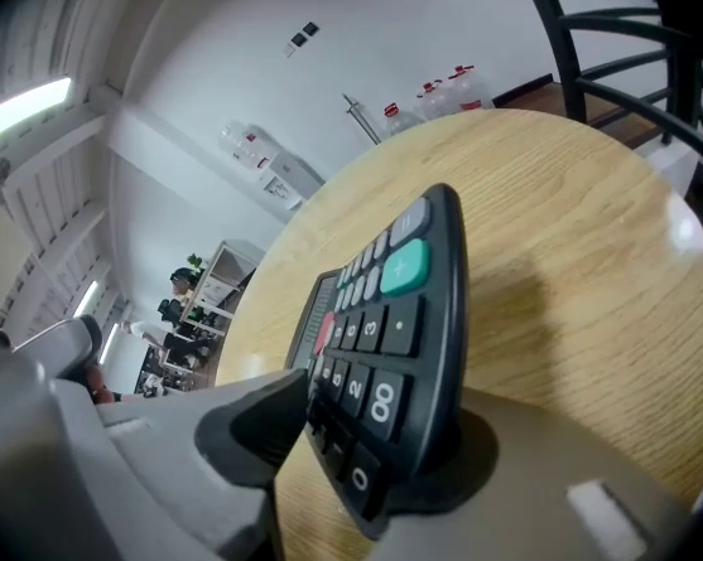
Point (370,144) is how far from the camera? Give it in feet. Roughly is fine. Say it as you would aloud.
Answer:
five feet
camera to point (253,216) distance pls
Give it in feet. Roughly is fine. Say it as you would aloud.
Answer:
six feet
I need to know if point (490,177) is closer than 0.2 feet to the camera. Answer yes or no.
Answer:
no
